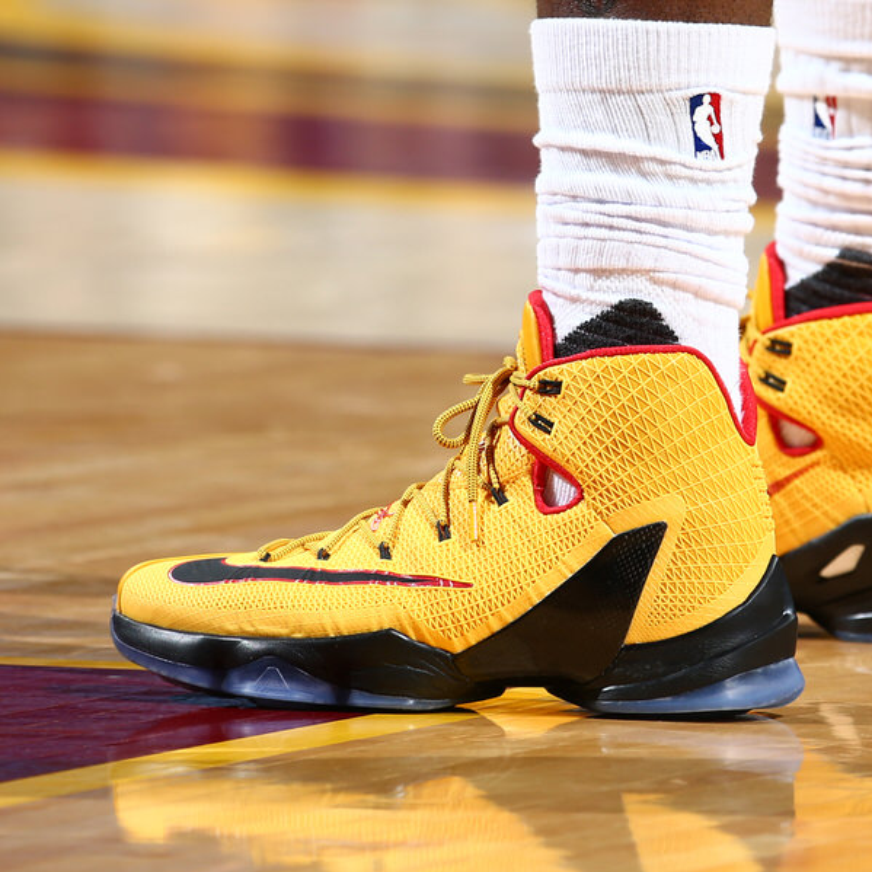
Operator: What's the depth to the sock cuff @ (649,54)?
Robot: 4.3 ft.
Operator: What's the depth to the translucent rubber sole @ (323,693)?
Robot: 4.4 ft.
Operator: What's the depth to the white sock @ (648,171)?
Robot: 4.3 ft.
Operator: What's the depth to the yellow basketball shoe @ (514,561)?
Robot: 4.4 ft.
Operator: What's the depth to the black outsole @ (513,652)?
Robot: 4.4 ft.
